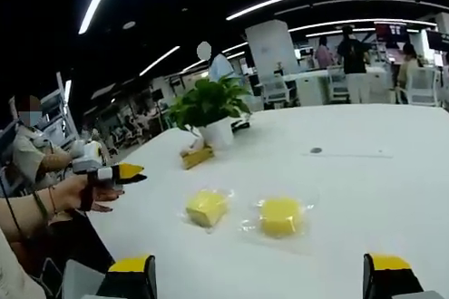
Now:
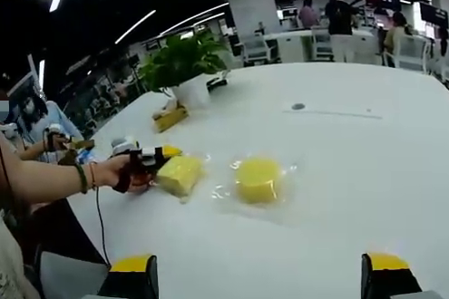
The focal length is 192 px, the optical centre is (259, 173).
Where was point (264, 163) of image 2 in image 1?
[285, 201]
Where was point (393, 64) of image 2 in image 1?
[406, 99]
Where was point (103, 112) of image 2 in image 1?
[125, 142]
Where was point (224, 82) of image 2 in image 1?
[247, 125]
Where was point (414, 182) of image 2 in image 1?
[421, 213]
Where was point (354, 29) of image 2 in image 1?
[367, 66]
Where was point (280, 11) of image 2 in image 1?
[297, 50]
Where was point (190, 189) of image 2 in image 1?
[216, 222]
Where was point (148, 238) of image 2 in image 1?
[174, 263]
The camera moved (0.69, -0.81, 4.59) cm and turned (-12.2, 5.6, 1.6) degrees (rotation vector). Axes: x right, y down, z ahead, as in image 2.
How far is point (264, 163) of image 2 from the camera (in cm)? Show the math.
Match in image 1: (285, 201)
Lens distortion: small
Corrected for the turn = (285, 201) rotated by (12.2, -5.6, -1.6) degrees = (266, 159)
Shift in y = 159 - 163 = -4 px, too small to triangulate
Depth by eye ≈ 33.8 cm
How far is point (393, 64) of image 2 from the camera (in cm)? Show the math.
Match in image 1: (406, 99)
Lens distortion: too large to triangulate
Depth by eye ≈ 171.1 cm
